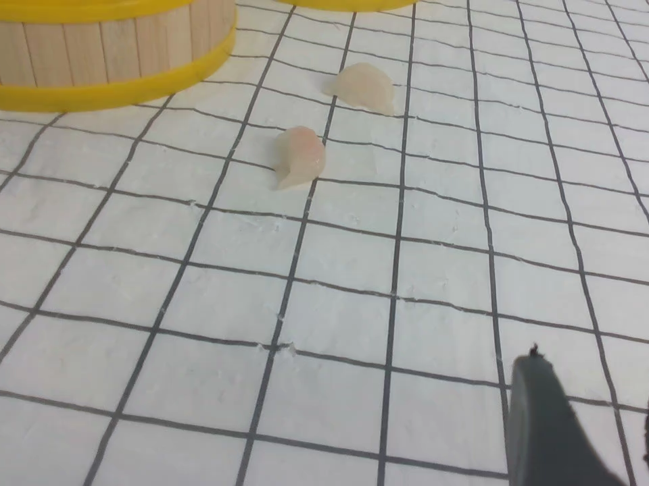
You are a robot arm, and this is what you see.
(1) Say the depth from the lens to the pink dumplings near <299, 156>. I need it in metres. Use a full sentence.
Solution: The range from the camera to the pink dumplings near <299, 156> is 0.347 metres.
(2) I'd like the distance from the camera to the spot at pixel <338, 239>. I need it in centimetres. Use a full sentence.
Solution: The spot at pixel <338, 239> is at a depth of 30.7 centimetres.
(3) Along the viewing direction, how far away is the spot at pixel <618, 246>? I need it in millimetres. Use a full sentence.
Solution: The distance between the lens and the spot at pixel <618, 246> is 326 millimetres.
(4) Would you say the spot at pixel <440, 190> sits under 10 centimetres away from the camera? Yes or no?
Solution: No.
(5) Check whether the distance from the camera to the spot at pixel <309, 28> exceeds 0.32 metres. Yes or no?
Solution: Yes.
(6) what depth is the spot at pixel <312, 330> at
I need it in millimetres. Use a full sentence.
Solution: In camera coordinates, the spot at pixel <312, 330> has a depth of 263 millimetres.
